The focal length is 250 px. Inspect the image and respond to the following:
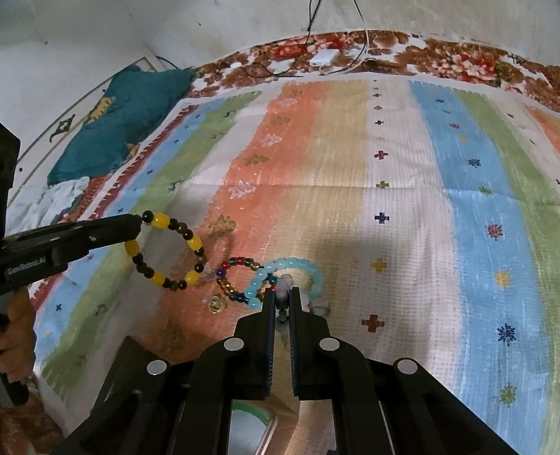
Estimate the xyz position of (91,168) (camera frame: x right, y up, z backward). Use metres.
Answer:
(-0.577, 0.187, -0.581)

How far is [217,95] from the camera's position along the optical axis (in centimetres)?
70.3

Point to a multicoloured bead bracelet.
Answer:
[233, 277]

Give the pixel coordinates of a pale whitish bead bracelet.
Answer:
(283, 287)

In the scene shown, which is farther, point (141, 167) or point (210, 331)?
point (141, 167)

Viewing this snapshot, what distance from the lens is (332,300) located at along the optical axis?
216mm

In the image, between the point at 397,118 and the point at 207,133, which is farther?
the point at 207,133

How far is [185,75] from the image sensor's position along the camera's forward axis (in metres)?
0.820

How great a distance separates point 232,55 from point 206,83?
8.94 inches

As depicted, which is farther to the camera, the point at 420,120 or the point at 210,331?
the point at 420,120

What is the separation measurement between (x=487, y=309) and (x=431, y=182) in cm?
17.0

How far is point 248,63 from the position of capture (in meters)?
0.799

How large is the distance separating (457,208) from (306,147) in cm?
24.4

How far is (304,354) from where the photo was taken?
75mm

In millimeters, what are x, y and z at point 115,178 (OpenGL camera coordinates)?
(-432, 132, -539)

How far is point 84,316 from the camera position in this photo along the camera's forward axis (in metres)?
0.269

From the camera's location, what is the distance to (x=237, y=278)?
10.17 inches

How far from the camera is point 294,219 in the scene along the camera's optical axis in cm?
29.0

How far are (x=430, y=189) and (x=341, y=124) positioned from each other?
211mm
